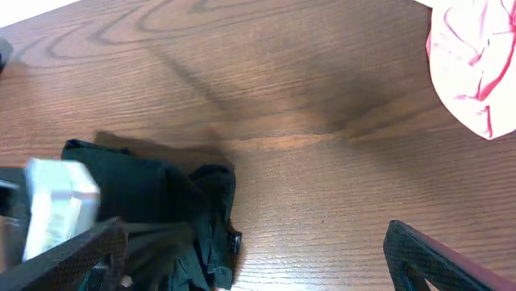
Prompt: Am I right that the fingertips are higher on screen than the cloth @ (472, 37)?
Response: No

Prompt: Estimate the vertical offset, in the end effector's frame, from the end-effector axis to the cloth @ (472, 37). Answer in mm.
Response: Up by 60 mm

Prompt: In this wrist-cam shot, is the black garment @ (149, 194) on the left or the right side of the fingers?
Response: Left

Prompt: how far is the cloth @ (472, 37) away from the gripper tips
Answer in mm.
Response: Around 315 mm

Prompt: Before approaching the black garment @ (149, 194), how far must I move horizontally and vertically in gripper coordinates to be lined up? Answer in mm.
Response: Left by 115 mm and down by 95 mm

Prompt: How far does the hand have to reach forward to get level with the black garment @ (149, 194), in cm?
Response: Around 16.1 cm

